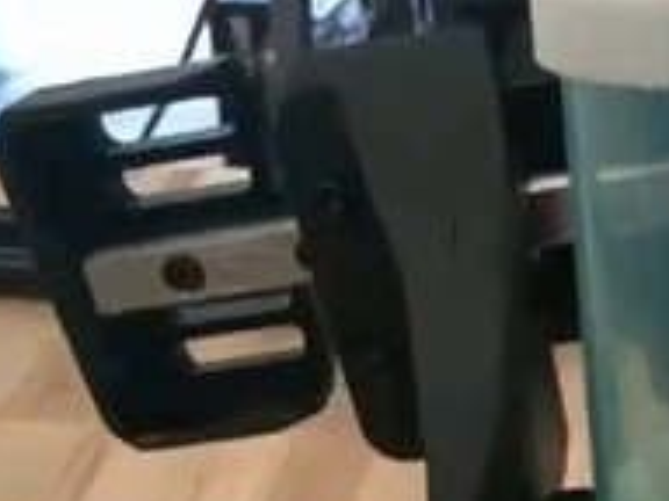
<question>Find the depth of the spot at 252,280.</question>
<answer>17.9 centimeters</answer>
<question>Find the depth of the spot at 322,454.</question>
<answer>50.2 centimeters</answer>
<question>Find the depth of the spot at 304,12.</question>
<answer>194.0 centimeters</answer>
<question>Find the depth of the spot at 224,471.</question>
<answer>49.8 centimeters</answer>
